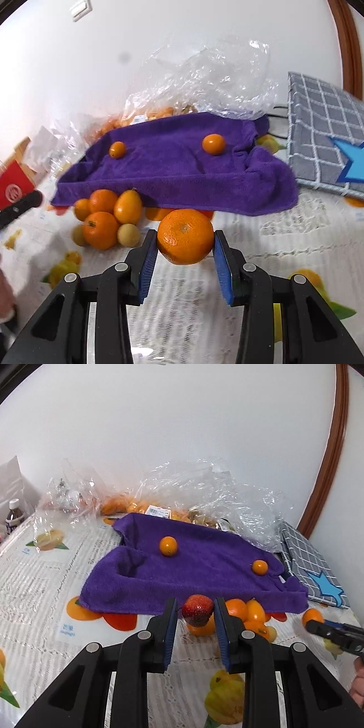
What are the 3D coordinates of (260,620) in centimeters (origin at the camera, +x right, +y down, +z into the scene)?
(10.1, 9.6, 19.0)

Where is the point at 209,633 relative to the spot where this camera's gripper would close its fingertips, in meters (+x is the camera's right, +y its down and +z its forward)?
(0.019, 0.053, 0.044)

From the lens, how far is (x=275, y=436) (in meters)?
0.465

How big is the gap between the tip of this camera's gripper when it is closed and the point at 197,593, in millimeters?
68

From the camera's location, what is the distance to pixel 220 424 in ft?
1.411

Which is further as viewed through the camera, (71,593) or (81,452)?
(81,452)

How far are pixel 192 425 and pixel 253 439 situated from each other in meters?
0.213

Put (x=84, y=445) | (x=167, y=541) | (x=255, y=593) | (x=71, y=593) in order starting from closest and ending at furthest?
(x=71, y=593)
(x=255, y=593)
(x=167, y=541)
(x=84, y=445)

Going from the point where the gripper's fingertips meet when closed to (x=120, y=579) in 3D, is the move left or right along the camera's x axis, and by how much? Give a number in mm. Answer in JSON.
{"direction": "left", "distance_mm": 75}

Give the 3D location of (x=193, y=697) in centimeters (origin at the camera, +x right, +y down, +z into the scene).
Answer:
(0.7, 13.4, 10.9)

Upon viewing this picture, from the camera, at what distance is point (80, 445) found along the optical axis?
384 millimetres

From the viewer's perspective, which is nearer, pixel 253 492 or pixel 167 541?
pixel 167 541

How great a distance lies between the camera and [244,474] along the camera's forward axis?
0.528 meters

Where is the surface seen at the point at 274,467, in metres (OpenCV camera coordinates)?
(0.334, -0.300, 0.526)

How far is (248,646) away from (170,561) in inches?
8.88

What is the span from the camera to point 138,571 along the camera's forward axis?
242 millimetres

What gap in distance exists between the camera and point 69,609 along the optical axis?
152 millimetres

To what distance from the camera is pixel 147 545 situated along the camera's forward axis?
311 mm

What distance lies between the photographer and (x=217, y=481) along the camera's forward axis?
0.482 meters

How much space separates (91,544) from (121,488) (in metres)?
0.265

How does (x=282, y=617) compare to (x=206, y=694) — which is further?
(x=282, y=617)

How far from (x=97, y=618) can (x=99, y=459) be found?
45.1 centimetres

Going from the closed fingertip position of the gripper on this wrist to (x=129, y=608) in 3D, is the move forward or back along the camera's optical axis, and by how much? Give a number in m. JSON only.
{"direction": "forward", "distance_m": 0.052}

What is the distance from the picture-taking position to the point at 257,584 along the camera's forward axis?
0.970ft

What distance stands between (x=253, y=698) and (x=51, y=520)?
0.348 meters

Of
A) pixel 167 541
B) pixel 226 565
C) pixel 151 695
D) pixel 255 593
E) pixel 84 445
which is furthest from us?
pixel 84 445

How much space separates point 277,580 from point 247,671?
0.311m
